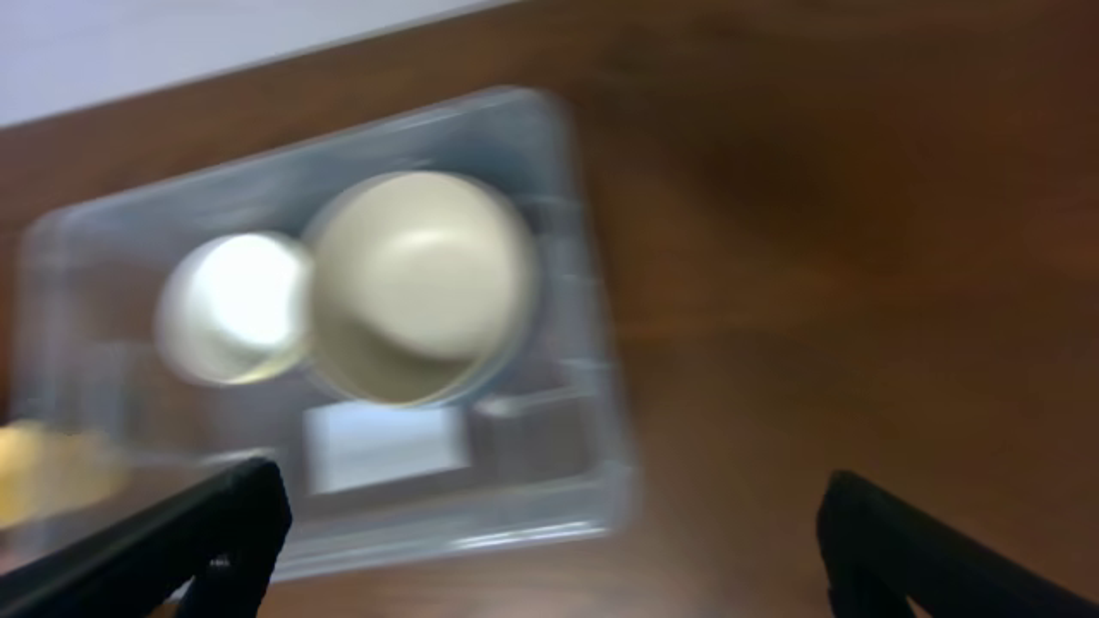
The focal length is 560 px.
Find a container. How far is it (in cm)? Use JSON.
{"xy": [493, 471], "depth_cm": 44.0}
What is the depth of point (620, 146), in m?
0.483
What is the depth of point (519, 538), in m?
0.426
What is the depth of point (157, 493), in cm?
49.0
